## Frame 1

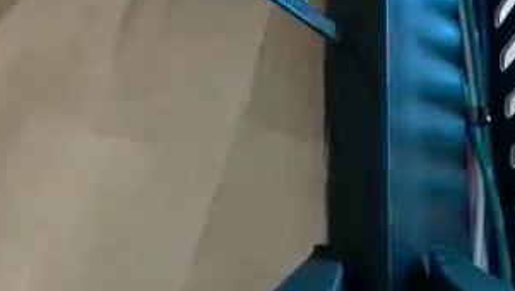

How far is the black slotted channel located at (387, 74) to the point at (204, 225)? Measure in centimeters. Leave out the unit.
7.1
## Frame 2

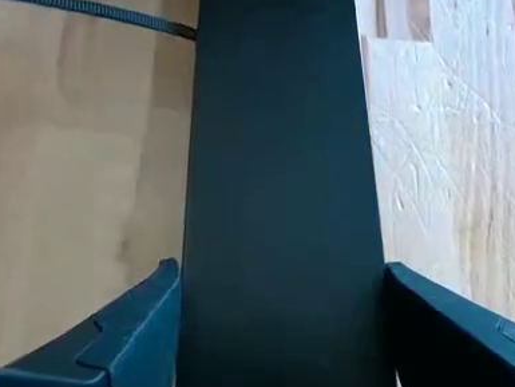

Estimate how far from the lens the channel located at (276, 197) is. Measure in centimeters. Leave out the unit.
10.6
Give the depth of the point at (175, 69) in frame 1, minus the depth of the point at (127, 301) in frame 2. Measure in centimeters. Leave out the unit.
9.3
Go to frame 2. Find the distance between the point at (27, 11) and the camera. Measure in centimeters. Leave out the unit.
20.4
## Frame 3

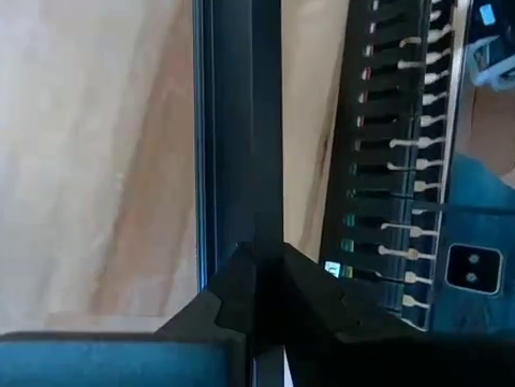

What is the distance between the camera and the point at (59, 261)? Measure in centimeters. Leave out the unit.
10.1
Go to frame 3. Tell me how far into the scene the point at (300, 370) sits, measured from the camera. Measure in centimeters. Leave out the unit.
7.4
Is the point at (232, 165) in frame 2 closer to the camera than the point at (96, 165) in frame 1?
Yep
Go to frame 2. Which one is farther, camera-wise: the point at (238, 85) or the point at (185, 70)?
point at (185, 70)
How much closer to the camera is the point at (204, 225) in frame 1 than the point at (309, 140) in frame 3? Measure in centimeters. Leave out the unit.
4.2
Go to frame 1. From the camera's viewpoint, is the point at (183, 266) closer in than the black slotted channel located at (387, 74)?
Nope
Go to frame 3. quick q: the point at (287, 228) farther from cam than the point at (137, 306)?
Yep
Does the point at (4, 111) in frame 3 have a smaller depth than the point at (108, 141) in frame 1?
Yep
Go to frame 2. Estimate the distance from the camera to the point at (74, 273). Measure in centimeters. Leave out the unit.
16.6
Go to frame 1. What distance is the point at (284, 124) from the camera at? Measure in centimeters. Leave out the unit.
16.4
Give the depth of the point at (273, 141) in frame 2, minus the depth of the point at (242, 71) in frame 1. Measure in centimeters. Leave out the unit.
-5.6
